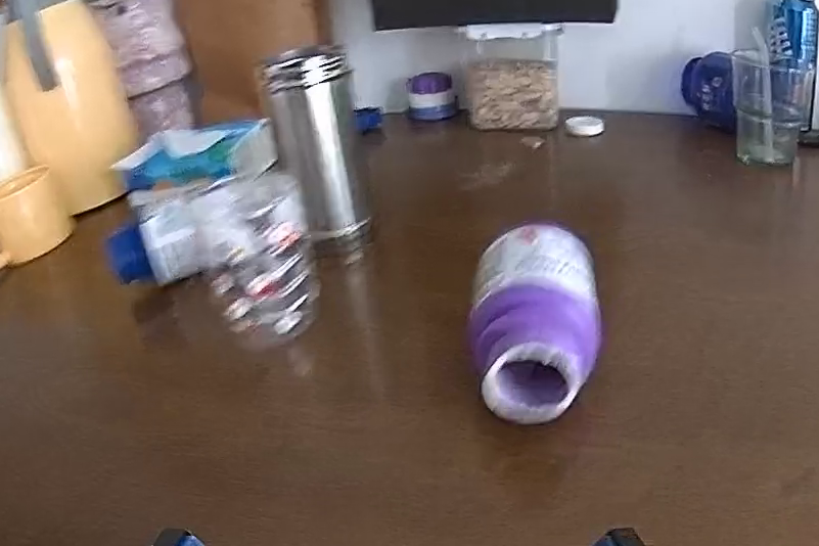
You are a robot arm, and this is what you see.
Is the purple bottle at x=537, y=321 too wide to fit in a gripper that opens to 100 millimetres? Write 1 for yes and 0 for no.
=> 0
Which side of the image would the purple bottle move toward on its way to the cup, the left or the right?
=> Left
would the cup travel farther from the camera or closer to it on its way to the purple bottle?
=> Closer
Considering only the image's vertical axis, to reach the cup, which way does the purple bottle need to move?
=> Up
